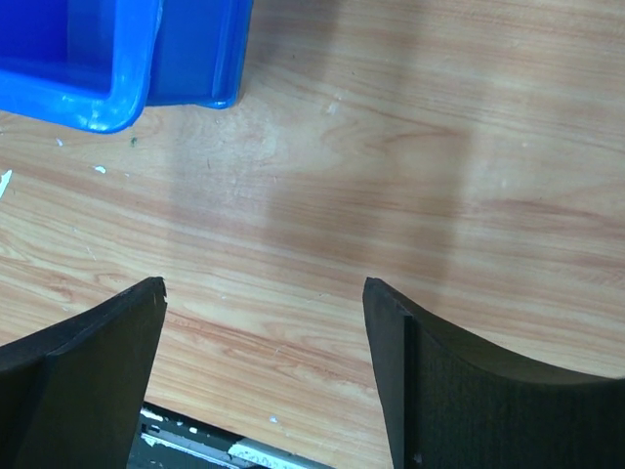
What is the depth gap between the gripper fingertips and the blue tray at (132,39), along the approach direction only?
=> 2.1 cm.
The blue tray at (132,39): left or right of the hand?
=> Left.
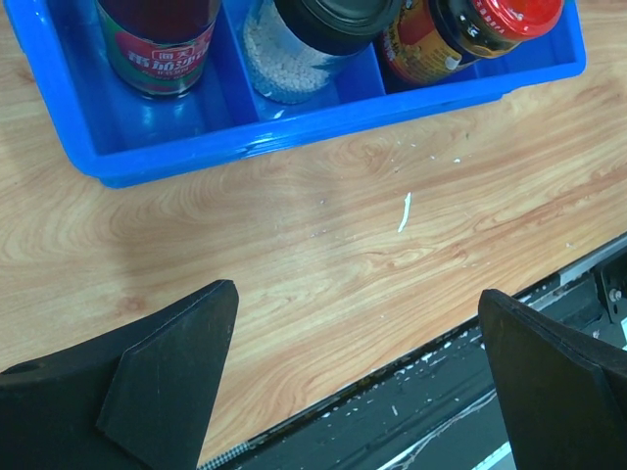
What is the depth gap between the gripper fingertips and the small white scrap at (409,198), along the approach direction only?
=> 16.9 cm.
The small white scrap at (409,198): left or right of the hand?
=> Right.
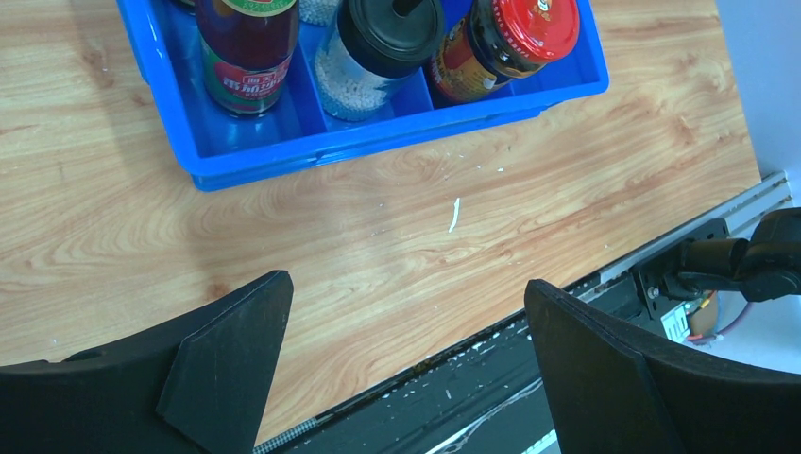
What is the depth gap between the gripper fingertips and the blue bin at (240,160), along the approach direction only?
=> 8.9 cm.
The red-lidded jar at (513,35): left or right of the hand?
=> Right.
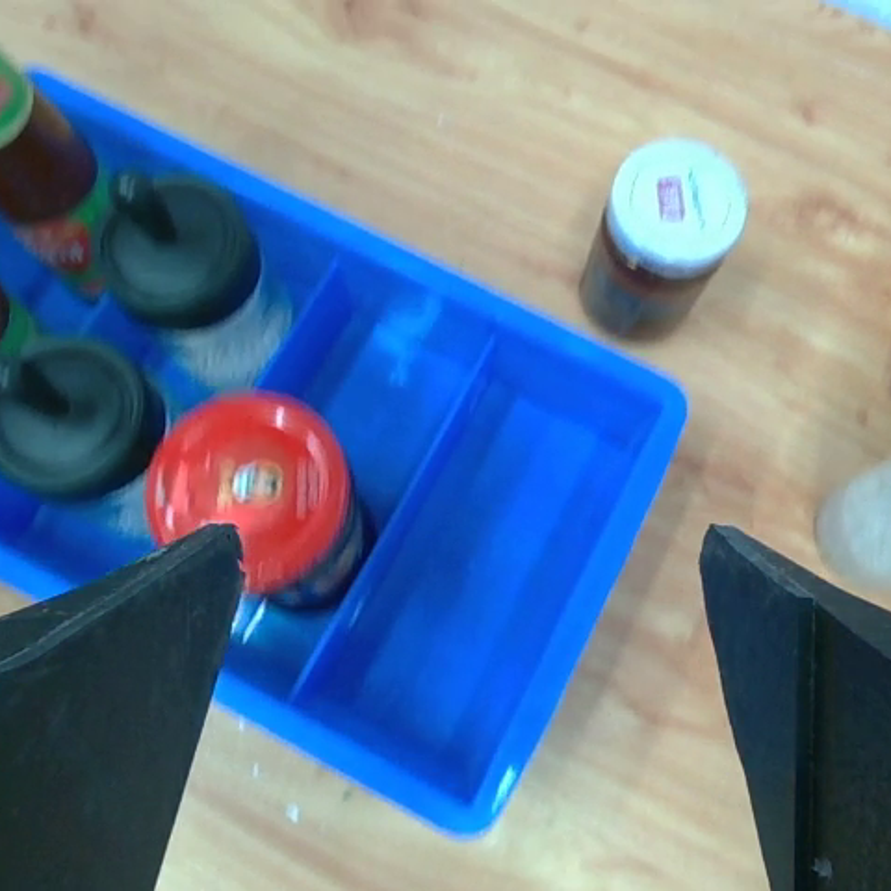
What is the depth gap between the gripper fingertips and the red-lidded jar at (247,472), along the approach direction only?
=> 7.9 cm.
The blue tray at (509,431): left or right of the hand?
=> Right.
